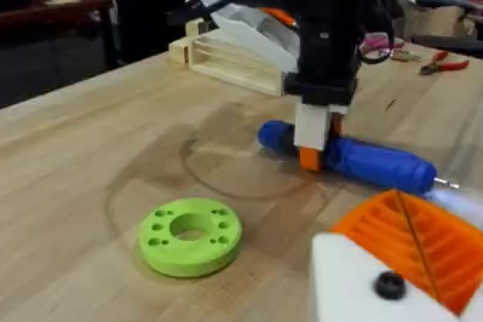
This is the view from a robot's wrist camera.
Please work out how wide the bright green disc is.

About 8.5 cm across.

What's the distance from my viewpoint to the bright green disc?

40.9 cm or so.

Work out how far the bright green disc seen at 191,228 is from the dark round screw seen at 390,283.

About 31.8 cm, straight-line.

